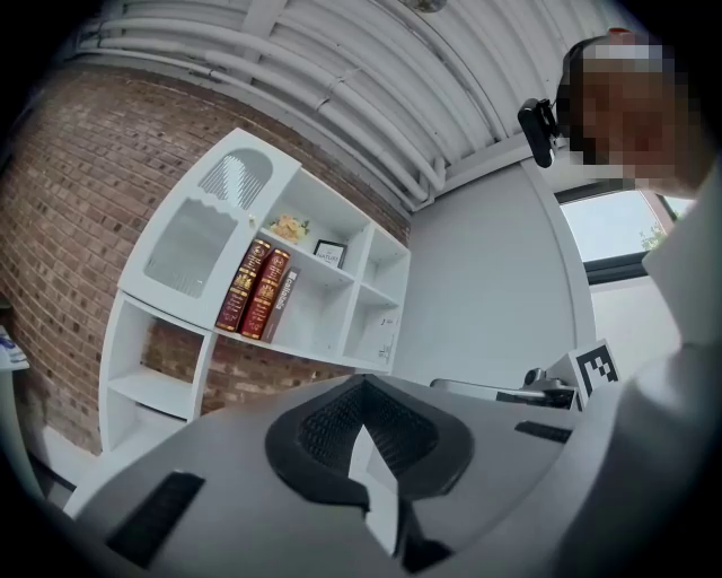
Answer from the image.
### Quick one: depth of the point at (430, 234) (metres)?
1.350m

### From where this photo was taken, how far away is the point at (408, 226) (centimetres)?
155.0cm

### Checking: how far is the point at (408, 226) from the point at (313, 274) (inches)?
47.4in

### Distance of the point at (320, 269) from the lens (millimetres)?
637mm

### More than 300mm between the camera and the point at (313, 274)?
yes

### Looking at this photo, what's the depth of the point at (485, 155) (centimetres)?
95.1cm

